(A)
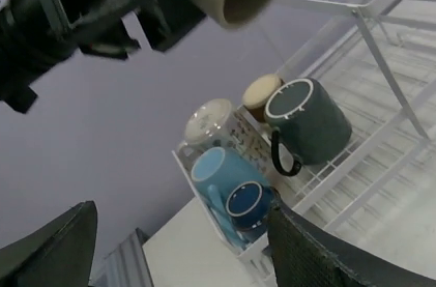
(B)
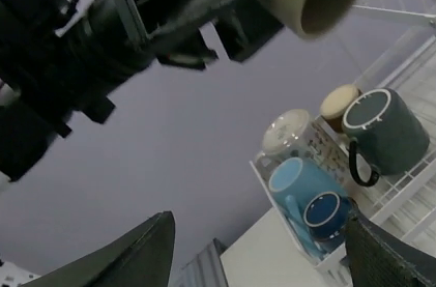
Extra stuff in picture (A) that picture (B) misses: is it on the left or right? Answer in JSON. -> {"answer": "right"}
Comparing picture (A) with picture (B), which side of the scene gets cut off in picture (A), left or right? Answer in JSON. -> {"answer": "left"}
